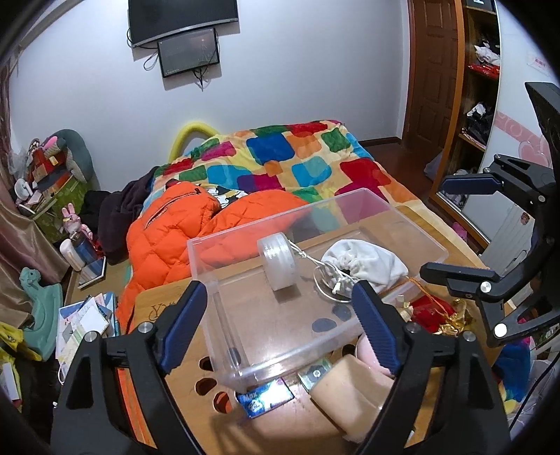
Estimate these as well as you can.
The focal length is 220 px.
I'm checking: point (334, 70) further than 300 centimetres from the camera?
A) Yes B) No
B)
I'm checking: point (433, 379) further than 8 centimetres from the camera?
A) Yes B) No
A)
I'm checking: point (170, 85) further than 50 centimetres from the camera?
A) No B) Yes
B)
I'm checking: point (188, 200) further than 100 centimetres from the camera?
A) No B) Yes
A)
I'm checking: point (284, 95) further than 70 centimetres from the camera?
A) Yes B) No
A)
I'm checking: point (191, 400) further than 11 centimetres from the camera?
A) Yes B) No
A)
